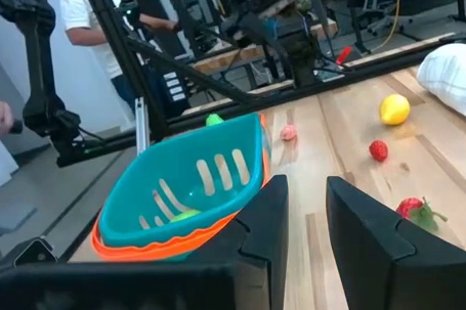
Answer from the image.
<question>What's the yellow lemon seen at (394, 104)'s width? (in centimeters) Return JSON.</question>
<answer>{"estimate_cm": 4.2}</answer>
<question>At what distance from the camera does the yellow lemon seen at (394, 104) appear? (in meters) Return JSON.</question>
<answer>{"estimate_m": 0.497}</answer>
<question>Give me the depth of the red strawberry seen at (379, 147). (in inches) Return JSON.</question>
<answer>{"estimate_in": 17.0}</answer>
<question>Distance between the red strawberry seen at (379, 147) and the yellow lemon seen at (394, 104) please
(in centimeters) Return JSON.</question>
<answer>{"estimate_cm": 9.8}</answer>
